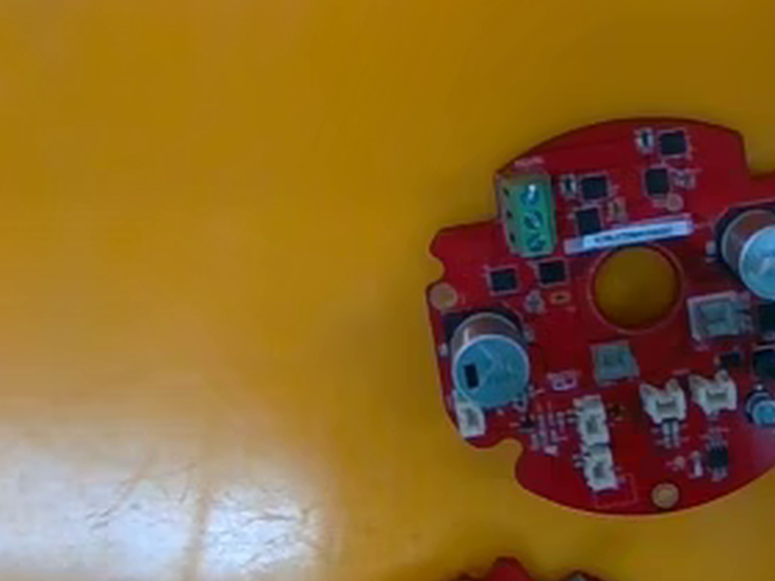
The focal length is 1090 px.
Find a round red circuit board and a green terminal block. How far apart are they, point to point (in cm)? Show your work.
Round red circuit board: at (516, 314), depth ≈ 24.0 cm
Green terminal block: at (527, 208), depth ≈ 22.7 cm
Gap in the image plane ≈ 2.4 cm
Depth gap = 24.0 - 22.7 = 1.3 cm
Distance = √(gap in the image plane² + depth gap²) = √(2.4² + 1.3²) = 2.7 cm
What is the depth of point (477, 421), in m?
0.238
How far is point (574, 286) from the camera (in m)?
0.239
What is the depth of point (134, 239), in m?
0.244
